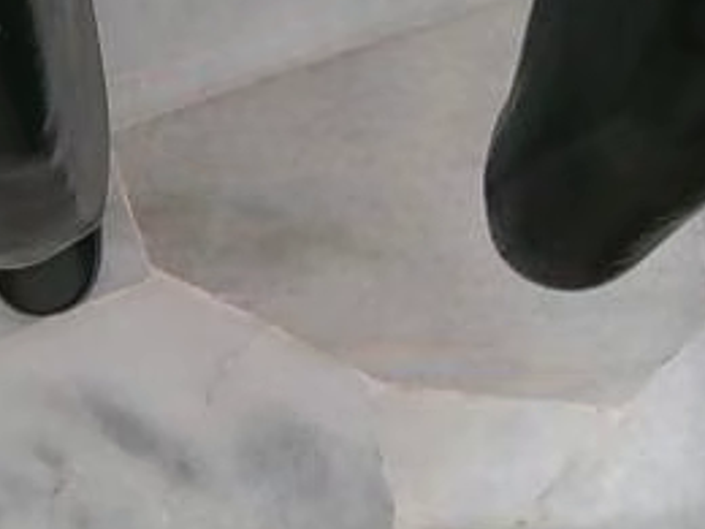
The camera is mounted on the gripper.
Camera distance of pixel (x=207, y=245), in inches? I'd say 24in.
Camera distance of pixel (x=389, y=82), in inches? I'd say 25in.
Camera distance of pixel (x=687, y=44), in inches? I'd say 3in.
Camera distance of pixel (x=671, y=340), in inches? I'd say 26in.
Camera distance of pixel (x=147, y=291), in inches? I'd say 24in.
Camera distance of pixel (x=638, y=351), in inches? I'd say 26in.
